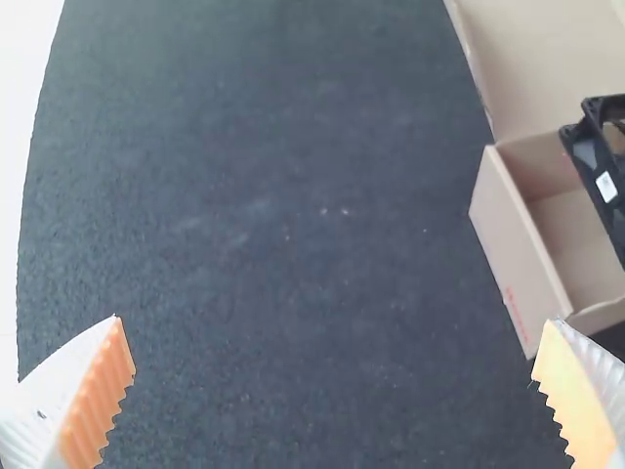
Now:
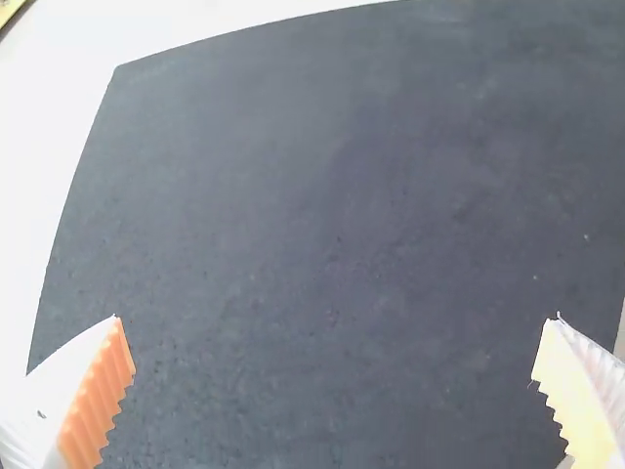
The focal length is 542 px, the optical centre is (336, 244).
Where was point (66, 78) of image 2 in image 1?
out of view
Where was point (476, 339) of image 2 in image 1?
[400, 105]
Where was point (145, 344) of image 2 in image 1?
[135, 142]
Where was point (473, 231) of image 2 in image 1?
[388, 41]
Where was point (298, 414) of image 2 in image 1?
[270, 164]
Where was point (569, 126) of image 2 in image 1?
out of view
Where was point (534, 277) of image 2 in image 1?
[439, 68]
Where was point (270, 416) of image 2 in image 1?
[249, 169]
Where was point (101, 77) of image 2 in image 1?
out of view
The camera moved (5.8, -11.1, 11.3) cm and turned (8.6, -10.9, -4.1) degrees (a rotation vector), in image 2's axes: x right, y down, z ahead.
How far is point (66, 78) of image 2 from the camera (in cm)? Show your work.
Same point in image 1: out of view, so can't triangulate
Depth by eye ≈ 73.2 cm
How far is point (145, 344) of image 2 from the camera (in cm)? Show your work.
Same point in image 1: (135, 142)
Lens distortion: too large to triangulate
Depth by eye ≈ 39.3 cm
